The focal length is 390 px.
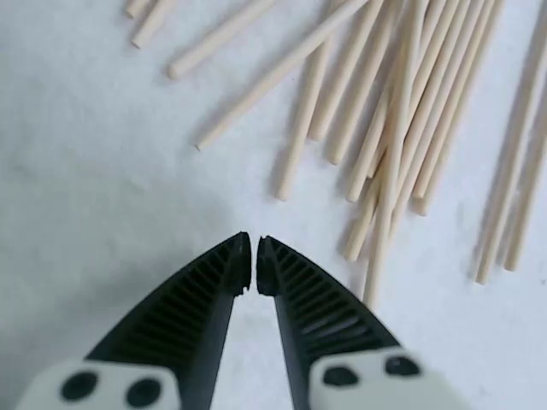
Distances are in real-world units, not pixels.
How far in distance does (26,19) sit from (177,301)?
111 mm

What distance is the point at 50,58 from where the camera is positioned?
13.4 centimetres

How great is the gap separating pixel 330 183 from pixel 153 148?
7.4cm

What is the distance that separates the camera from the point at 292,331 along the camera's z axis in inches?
3.59

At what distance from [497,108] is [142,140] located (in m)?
0.172

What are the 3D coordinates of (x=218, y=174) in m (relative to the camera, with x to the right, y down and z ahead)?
(-0.020, -0.010, 0.151)

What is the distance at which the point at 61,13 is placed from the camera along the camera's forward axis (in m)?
0.136

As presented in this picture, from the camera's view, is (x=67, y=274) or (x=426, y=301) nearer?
(x=67, y=274)

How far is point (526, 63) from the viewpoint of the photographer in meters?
0.201

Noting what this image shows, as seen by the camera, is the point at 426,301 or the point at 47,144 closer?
the point at 47,144

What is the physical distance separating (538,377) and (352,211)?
0.141m

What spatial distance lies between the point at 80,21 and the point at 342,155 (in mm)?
111

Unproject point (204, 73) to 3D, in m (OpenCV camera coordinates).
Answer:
(-0.025, -0.049, 0.150)

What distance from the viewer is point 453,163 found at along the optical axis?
18.8 centimetres

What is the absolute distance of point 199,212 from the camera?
0.489 feet

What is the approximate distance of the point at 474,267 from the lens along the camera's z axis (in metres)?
0.193

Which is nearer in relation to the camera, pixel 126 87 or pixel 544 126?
pixel 126 87

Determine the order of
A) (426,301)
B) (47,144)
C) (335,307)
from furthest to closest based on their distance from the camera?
(426,301)
(47,144)
(335,307)

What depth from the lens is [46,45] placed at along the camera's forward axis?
5.28 inches

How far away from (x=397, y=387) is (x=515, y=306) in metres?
0.164

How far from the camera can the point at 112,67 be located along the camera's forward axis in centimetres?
14.0

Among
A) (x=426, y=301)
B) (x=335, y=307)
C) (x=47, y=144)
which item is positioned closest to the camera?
(x=335, y=307)

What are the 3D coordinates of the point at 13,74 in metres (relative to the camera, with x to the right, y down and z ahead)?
(-0.086, -0.042, 0.131)
